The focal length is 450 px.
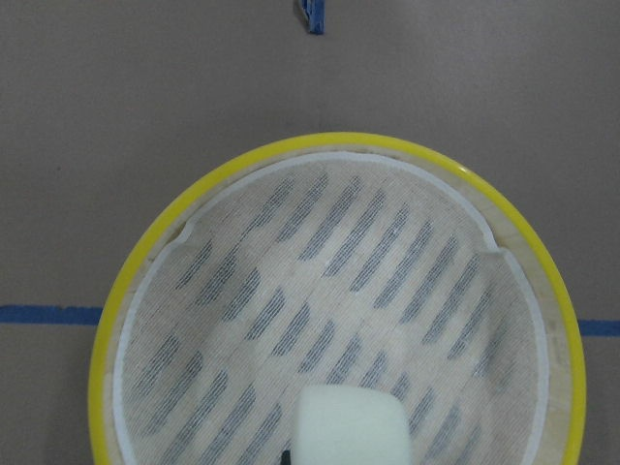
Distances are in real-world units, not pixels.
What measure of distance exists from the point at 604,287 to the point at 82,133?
32.8 centimetres

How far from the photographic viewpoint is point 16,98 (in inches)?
10.14

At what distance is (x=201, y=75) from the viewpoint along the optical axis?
269 mm

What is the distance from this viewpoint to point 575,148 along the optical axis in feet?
0.956

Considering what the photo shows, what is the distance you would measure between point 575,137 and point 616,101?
4.2 cm

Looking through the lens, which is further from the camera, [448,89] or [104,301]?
[448,89]

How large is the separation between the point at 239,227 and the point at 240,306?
0.133ft

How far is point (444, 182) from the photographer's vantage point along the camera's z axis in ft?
0.753

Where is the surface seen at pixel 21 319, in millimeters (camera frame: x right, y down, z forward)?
(-155, 45, 241)

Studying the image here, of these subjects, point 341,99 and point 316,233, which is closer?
point 316,233

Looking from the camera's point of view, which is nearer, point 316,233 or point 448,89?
point 316,233

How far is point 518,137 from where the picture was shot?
288mm

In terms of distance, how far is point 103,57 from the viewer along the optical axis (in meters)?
0.265

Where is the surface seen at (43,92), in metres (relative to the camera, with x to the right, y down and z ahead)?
(-0.154, -0.082, 0.259)

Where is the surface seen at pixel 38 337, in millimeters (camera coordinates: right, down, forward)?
(-146, 55, 241)

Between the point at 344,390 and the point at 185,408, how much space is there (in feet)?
0.388

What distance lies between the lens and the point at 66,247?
0.249m

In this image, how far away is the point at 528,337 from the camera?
0.233m

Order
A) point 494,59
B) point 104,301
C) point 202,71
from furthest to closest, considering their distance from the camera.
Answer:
point 494,59 → point 202,71 → point 104,301

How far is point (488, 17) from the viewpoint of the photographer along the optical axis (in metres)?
0.297

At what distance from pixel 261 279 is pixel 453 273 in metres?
0.104

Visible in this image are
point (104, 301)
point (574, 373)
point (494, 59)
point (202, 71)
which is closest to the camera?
point (574, 373)

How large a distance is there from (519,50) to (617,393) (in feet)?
0.736
